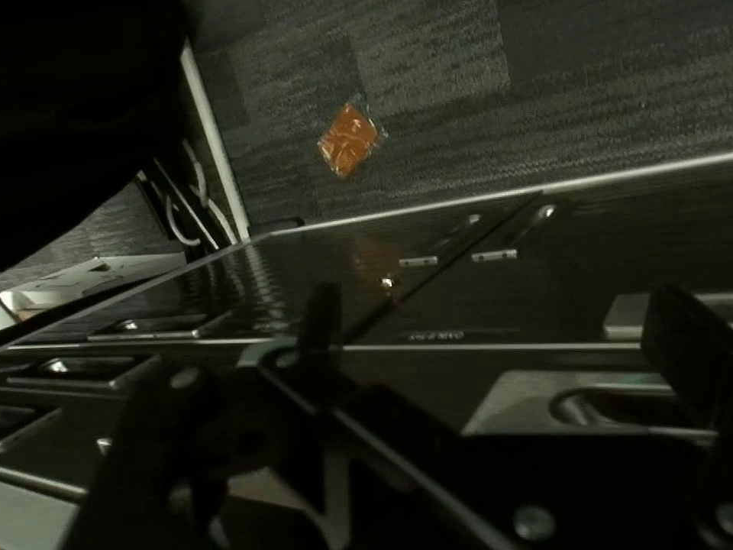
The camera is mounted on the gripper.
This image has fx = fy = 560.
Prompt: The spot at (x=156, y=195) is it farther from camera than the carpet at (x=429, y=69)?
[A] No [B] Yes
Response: [B] Yes

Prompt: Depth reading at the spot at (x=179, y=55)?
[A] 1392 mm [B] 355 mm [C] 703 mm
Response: [A] 1392 mm

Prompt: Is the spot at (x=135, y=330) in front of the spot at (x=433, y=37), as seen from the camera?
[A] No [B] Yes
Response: [B] Yes

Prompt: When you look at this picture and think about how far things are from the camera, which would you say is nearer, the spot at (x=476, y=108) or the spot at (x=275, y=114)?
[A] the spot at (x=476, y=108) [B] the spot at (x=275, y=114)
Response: [A] the spot at (x=476, y=108)

